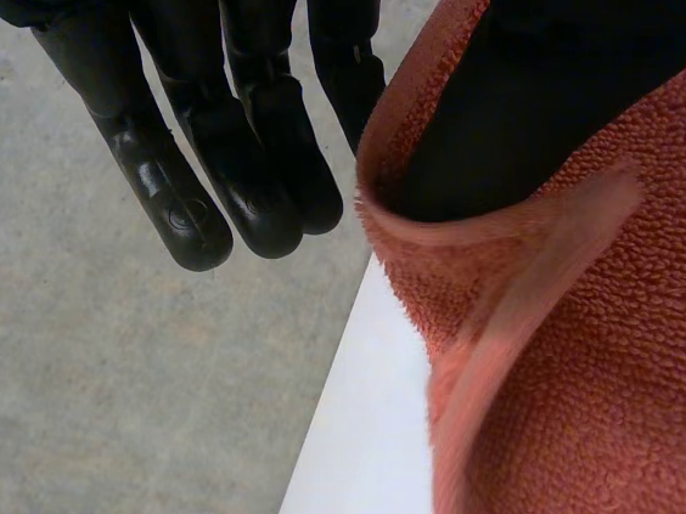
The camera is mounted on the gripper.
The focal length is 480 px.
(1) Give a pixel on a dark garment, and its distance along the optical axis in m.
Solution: The camera can't see the dark garment from here.
(2) Of the surface at x=349, y=453 and the surface at x=223, y=280, is the latter farther from the camera? Answer yes or no.
Solution: yes
(3) Find the grey floor. Give the pixel, then the depth in m.
Solution: x=82, y=393, 0.454 metres
